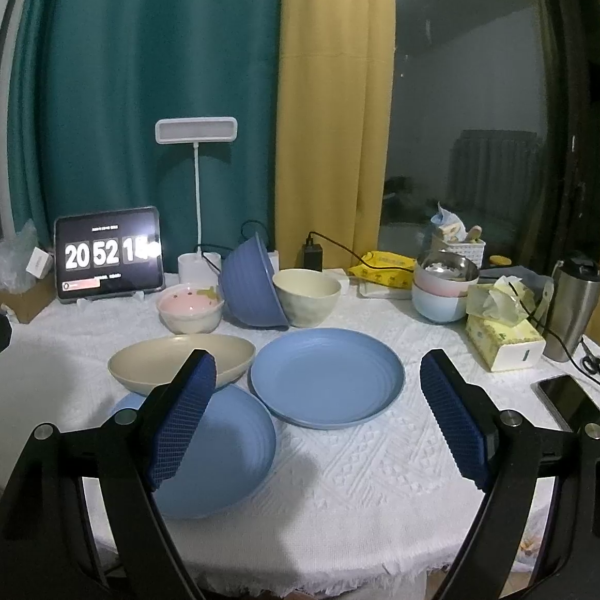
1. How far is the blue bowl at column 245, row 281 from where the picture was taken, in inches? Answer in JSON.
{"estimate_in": 17.8}
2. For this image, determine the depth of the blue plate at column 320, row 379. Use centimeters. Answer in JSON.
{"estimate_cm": 39.8}
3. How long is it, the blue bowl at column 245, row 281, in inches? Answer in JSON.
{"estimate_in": 5.0}
